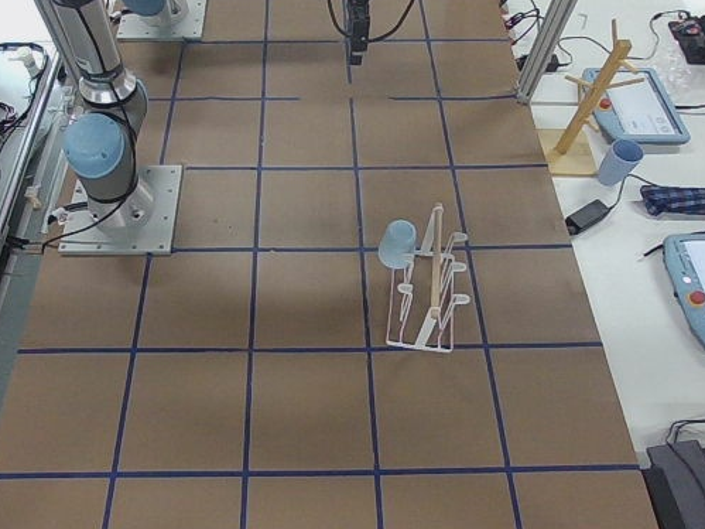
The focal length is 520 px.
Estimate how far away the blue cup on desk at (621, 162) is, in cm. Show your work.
Physical size ≈ 11.9 cm
Edge pixels: (611, 184), (631, 140)
Apparent size = √((631 − 611)² + (184 − 140)²) = 48 px
Depth = focal length × physical size / apparent size = 520 × 11.9 / 48 = 128.9 cm
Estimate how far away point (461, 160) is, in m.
1.306
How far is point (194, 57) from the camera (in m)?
1.508
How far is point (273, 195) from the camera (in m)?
1.256
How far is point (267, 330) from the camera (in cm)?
108.5
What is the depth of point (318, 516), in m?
0.909
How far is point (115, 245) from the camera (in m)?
1.178
